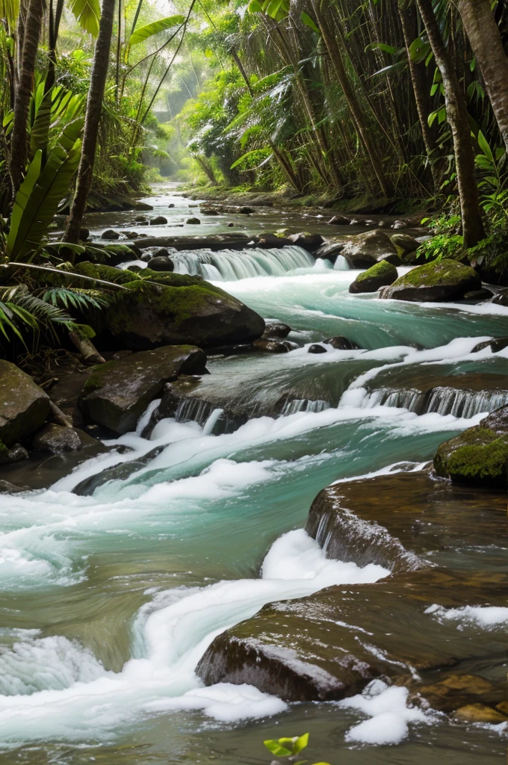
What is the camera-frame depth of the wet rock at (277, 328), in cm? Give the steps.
Edge pixels: (264, 329), (292, 330)
Physical size across the line of sight ≈ 35.7 cm
Size in pixels = sqrt((292 - 264)^2 + (330 - 329)^2) = 28 px
Focal length ≈ 750 px
Depth = focal length * physical size / size in pixels = 750 * 35.7 / 28 = 956.3 cm
